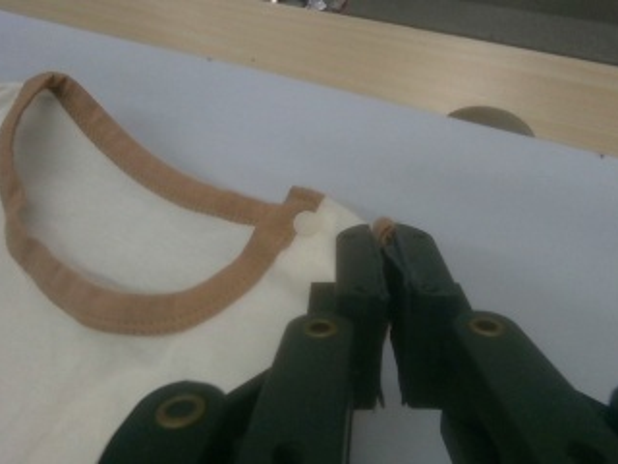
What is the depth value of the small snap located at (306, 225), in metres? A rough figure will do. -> Somewhere near 0.14m.
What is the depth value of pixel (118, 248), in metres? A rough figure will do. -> Somewhere near 0.16m.
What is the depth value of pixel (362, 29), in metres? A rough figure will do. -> Somewhere near 0.28m.
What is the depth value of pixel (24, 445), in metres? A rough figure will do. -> Somewhere near 0.11m.
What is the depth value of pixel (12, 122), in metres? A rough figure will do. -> Somewhere near 0.17m.
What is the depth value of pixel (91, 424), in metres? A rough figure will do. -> Somewhere near 0.10m.
